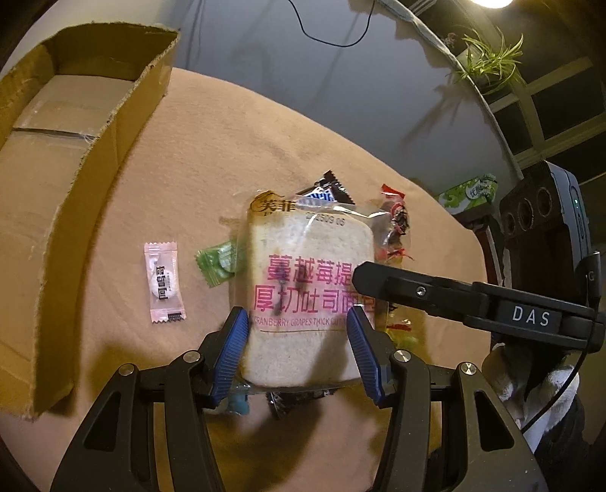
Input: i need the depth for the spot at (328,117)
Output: Roughly 0.622 meters
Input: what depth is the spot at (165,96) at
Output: Roughly 0.148 meters
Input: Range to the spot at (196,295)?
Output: Roughly 0.136 meters
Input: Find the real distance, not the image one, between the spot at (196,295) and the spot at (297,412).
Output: Roughly 0.117 meters
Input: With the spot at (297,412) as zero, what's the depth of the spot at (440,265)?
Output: Roughly 0.146 meters
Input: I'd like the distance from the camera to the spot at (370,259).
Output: Roughly 0.137 meters
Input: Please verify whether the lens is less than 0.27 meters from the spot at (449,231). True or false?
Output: False
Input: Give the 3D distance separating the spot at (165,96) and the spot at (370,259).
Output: Roughly 0.217 meters
